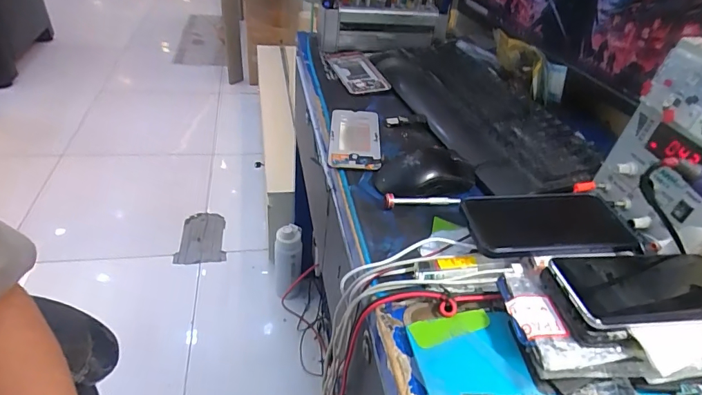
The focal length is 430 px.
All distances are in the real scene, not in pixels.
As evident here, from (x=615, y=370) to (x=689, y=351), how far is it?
5.4cm

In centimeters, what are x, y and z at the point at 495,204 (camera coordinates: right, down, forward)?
(15.1, 0.7, 44.7)

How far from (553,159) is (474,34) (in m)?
0.55

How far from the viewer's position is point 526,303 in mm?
360

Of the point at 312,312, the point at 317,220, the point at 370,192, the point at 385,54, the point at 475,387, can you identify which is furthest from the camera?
the point at 312,312

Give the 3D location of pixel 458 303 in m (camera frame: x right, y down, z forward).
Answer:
(0.099, 0.098, 0.395)

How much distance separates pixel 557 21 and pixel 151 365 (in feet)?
5.30

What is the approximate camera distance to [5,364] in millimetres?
302

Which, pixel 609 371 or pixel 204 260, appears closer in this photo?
pixel 609 371

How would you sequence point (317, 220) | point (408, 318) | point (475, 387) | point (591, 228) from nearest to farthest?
point (475, 387) < point (408, 318) < point (591, 228) < point (317, 220)

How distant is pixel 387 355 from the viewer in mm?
364

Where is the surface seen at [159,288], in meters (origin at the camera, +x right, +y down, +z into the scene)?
(-0.684, 0.324, 1.535)

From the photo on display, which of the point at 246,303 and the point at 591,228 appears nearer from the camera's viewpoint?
the point at 591,228

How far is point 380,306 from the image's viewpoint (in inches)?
15.57

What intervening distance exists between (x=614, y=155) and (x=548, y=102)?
11.47 inches

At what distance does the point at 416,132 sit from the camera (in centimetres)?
65.7

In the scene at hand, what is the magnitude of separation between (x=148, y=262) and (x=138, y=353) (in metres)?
0.33

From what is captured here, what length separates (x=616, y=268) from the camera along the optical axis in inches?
16.21

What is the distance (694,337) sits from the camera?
33.4 centimetres

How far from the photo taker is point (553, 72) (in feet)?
2.38

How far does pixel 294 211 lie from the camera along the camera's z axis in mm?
1293

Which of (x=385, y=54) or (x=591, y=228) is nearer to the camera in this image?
(x=591, y=228)

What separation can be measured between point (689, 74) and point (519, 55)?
0.39 m
